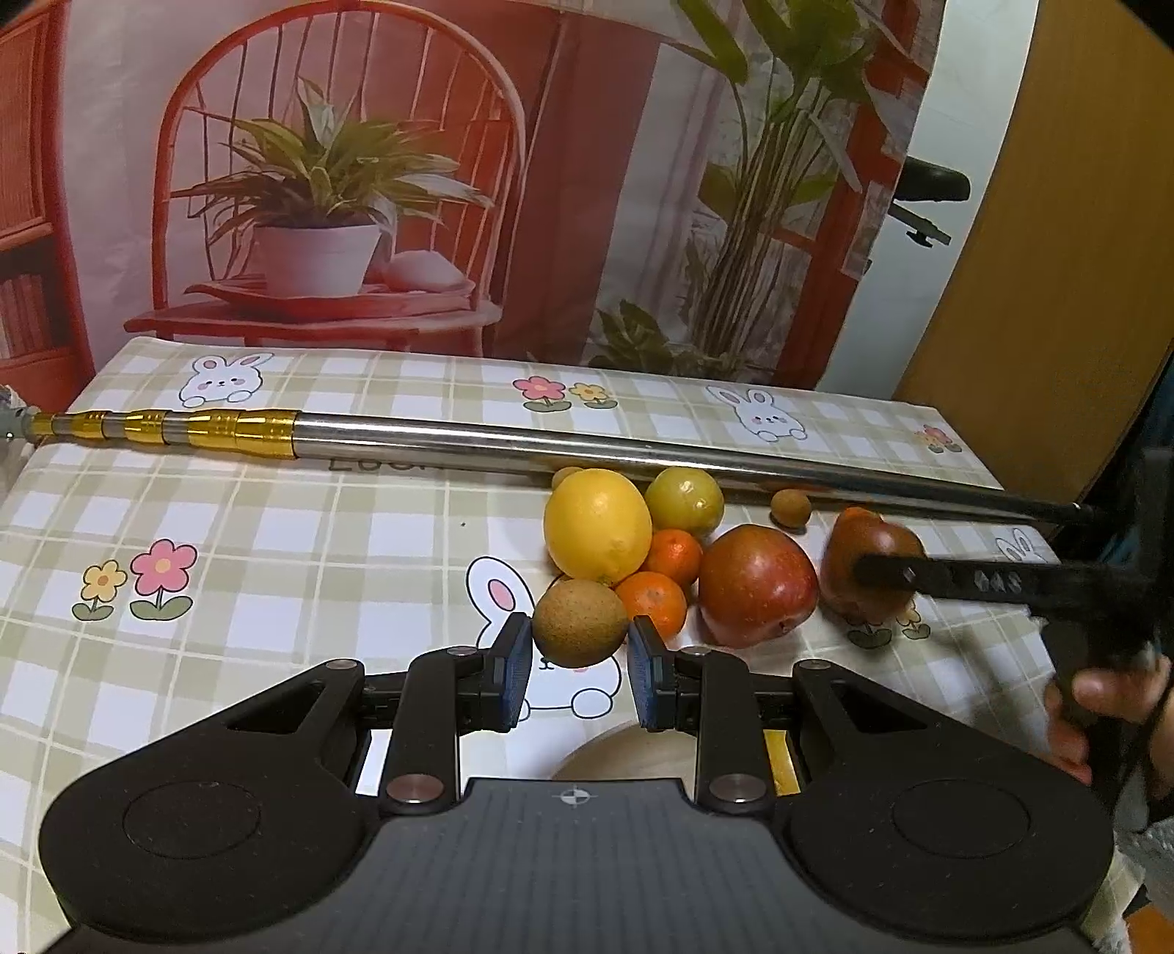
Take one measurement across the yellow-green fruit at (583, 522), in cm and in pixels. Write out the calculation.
Real size ≈ 5.7 cm
Endpoints: (544, 514), (650, 538)
Apparent size = sqrt((650 - 544)^2 + (538 - 514)^2) = 109 px
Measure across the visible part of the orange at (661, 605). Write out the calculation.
Real size ≈ 3.7 cm
Endpoints: (622, 581), (685, 621)
Apparent size = sqrt((685 - 622)^2 + (621 - 581)^2) = 75 px
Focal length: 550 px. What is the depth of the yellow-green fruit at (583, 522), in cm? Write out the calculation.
Depth = focal length * real size / apparent size = 550 * 5.7 / 109 = 28.8 cm
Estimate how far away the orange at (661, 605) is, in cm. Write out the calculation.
Depth = focal length * real size / apparent size = 550 * 3.7 / 75 = 27.1 cm
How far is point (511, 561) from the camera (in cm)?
30.0
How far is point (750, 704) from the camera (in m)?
0.081
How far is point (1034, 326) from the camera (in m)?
0.464
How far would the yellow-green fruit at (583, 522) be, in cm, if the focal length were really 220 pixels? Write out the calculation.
Depth = focal length * real size / apparent size = 220 * 5.7 / 109 = 11.5 cm
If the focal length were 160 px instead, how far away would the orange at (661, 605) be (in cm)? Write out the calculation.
Depth = focal length * real size / apparent size = 160 * 3.7 / 75 = 7.9 cm
